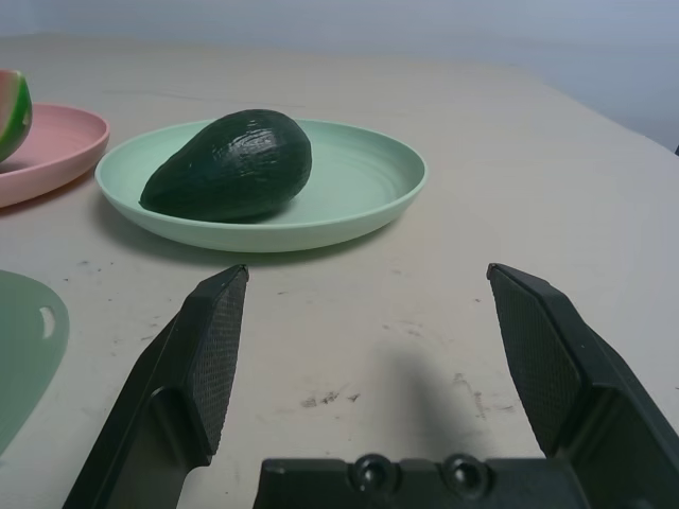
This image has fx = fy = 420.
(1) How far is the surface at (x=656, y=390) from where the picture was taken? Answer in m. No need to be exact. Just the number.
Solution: 0.15
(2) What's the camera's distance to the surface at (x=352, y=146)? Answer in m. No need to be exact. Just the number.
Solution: 0.31
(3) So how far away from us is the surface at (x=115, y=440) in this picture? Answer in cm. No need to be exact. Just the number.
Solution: 7
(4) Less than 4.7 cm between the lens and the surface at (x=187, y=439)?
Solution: no
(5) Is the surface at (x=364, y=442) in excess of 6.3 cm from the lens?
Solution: yes
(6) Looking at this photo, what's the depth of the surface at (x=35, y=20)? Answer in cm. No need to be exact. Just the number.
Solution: 81
